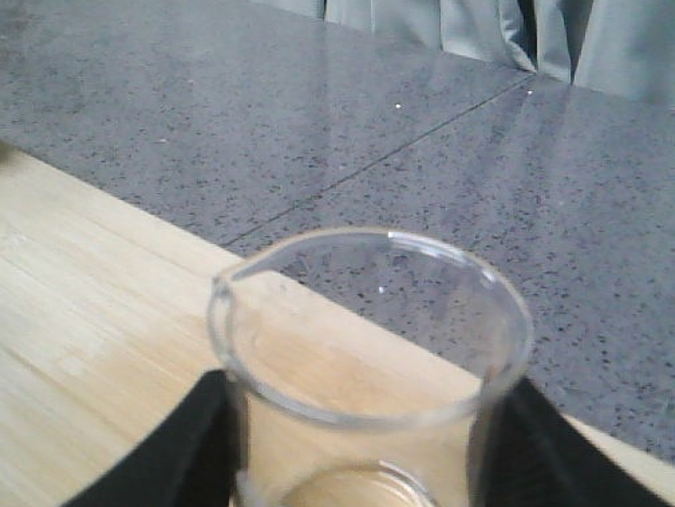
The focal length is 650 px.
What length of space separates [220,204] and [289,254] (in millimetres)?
181

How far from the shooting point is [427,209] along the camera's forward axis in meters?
0.295

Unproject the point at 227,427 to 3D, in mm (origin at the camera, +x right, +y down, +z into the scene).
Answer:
(-17, 26, 101)

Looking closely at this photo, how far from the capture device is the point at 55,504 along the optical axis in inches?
5.46

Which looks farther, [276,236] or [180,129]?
[180,129]

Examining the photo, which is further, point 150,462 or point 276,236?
point 276,236

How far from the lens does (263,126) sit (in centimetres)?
36.5

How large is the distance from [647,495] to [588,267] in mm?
197

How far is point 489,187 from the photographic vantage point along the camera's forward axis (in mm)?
317

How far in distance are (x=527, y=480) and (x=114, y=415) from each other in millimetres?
104

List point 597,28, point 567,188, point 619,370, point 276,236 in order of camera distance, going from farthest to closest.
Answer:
point 597,28 > point 567,188 > point 276,236 > point 619,370

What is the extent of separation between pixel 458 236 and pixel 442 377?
0.146m

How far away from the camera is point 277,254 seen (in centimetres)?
11.2

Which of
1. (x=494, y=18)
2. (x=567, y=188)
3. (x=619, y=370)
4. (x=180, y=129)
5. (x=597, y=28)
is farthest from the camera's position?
(x=494, y=18)

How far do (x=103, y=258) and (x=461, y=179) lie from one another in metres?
0.179

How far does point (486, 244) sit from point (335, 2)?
0.372 m

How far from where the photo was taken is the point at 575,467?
8.2cm

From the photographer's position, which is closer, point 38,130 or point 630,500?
point 630,500

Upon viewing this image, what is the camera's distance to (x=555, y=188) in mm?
321

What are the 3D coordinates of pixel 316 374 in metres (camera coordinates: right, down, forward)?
(-0.004, 0.022, 0.121)

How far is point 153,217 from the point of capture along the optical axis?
0.238 meters

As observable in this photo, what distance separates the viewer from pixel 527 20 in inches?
18.55

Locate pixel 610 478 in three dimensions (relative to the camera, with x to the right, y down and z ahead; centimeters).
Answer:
(3.3, 2.7, 7.9)
